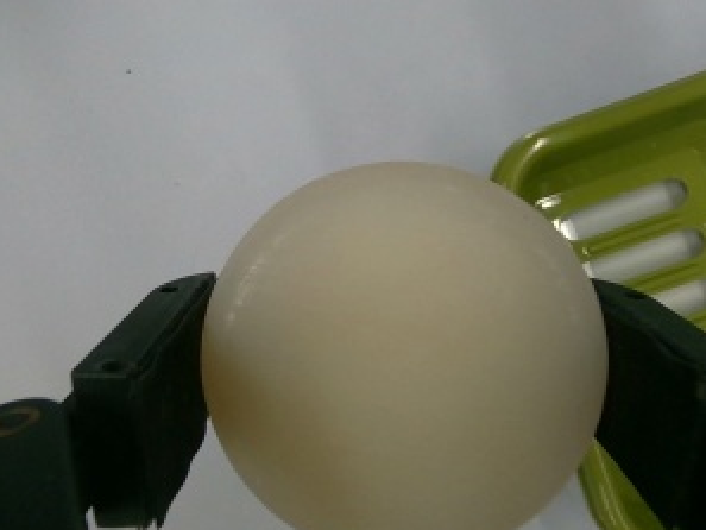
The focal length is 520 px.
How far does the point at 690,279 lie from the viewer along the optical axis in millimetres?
174

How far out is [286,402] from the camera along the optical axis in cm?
7.5

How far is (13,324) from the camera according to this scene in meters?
0.191

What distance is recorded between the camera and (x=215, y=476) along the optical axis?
0.187 m

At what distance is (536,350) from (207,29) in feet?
0.556

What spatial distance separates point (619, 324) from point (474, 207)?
0.097ft

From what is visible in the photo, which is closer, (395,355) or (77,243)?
(395,355)

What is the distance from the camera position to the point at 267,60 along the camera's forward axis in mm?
186

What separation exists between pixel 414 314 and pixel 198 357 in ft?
0.118

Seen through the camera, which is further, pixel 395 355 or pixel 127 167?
pixel 127 167

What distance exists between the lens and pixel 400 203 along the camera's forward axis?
74 millimetres

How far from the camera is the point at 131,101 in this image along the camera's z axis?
189 mm

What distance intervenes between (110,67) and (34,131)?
0.038m

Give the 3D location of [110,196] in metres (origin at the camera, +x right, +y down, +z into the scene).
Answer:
(-0.090, -0.026, 0.189)

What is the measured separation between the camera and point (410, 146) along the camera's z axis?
0.183 meters

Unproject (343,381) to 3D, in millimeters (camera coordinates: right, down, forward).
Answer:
(-1, 17, 73)

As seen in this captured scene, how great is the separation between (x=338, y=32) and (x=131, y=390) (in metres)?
0.158

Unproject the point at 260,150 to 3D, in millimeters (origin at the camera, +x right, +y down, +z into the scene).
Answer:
(-33, -41, 186)

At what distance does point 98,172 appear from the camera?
189mm

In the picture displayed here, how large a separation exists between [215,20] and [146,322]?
14.9 cm

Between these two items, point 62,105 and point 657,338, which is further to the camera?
point 62,105
